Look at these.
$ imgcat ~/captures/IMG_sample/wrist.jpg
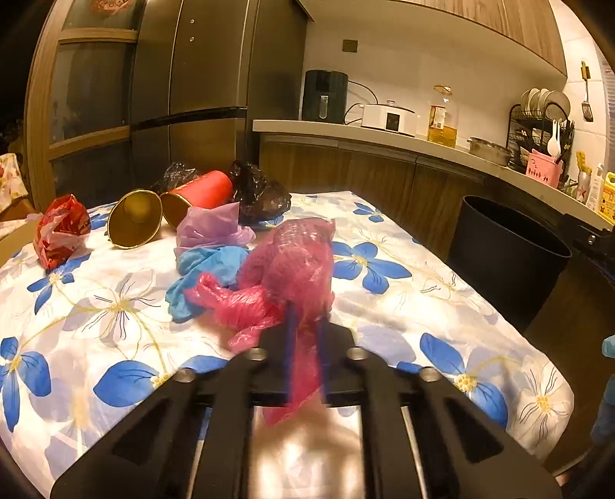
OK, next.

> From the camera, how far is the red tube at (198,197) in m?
Looks like 0.255 metres.
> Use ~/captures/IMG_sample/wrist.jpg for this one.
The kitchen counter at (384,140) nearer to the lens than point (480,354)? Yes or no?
no
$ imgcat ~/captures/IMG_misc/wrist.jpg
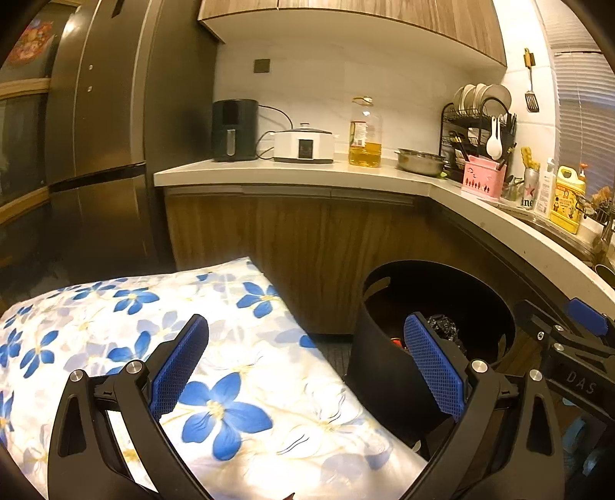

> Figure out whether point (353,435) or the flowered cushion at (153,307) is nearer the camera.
Should be point (353,435).
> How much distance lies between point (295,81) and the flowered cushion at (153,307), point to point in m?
Roughly 1.252 metres in a straight line.
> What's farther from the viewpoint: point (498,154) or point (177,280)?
Point (498,154) is the more distant one.
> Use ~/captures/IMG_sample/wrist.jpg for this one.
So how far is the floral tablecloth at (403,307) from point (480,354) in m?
0.087 metres or so.
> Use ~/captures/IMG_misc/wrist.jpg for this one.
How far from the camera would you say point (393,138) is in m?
About 1.164 metres from the camera.
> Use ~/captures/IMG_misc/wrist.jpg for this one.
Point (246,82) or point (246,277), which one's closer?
Point (246,277), by the look of it.
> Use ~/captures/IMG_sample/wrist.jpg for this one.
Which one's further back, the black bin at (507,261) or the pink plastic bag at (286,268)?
The black bin is more distant.
